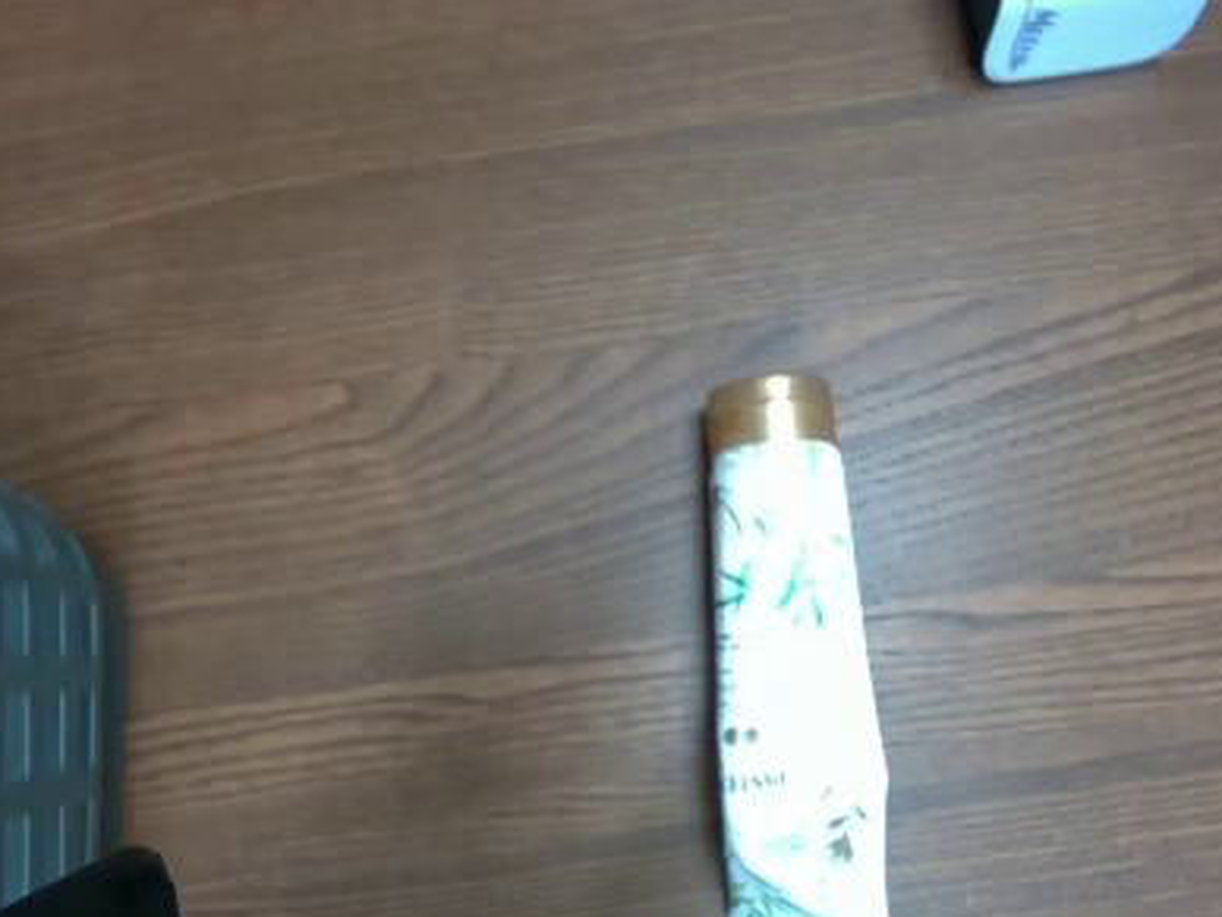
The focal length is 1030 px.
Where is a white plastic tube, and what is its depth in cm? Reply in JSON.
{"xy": [798, 713], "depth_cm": 35.5}
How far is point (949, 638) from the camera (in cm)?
40.3
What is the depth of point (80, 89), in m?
0.424
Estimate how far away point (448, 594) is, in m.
0.401
